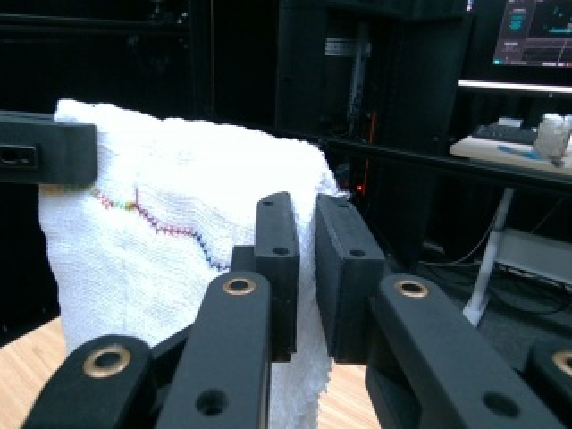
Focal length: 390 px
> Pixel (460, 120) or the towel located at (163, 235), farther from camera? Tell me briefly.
Pixel (460, 120) is further away.
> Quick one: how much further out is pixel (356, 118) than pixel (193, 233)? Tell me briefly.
1.83 m behind.
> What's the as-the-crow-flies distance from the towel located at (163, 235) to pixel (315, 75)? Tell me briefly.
About 1.48 m.
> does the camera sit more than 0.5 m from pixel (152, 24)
yes
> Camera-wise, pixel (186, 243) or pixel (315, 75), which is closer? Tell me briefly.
Looks like pixel (186, 243).
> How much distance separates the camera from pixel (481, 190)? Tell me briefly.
Somewhere near 1.85 m.
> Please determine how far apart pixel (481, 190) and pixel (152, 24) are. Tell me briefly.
It's about 1.57 m.
